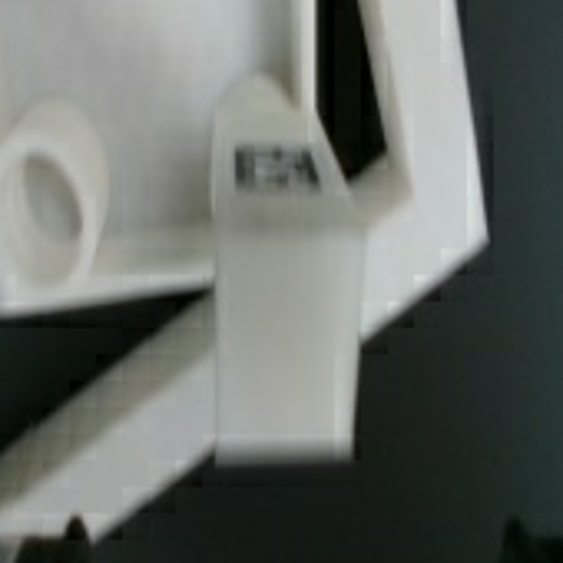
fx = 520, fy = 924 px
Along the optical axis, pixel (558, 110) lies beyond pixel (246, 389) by 9.0cm.
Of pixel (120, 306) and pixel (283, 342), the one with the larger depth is pixel (120, 306).
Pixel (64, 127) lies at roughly 16.2cm from the camera.
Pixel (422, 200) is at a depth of 16.8cm.
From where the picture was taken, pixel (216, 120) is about 16.6cm away.
